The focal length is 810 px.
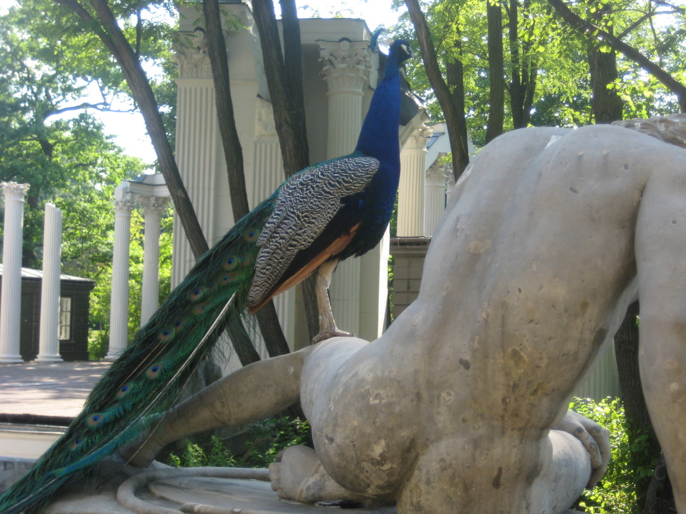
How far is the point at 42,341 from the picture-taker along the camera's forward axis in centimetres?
1923

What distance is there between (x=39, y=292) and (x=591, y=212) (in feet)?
82.9

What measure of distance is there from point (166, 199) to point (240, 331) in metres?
17.5

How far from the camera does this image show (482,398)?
217 cm

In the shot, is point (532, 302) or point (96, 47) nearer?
point (532, 302)

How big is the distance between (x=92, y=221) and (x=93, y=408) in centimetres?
2840

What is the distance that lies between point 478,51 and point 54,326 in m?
13.2

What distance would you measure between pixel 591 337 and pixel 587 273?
0.18 metres

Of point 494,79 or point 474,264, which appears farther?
point 494,79

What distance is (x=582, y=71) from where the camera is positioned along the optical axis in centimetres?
1099

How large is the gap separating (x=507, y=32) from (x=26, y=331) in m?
18.8

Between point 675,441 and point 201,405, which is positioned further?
point 201,405

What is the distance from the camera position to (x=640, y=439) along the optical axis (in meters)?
6.25

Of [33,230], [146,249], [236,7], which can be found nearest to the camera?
[236,7]

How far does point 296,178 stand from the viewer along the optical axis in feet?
13.7

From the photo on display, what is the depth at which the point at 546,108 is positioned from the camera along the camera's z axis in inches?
761

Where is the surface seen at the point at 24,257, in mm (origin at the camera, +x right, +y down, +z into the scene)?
(-12134, 24, 30812)

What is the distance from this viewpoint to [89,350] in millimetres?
28156

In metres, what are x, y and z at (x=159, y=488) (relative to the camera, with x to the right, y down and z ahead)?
(-0.69, 0.87, 3.05)

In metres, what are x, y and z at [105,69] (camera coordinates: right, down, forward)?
(-3.17, -2.50, 10.77)

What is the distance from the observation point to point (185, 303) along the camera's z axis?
3.55 metres

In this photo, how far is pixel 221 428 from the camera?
6648 mm

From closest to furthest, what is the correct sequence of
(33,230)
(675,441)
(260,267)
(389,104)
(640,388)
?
(675,441), (260,267), (389,104), (640,388), (33,230)
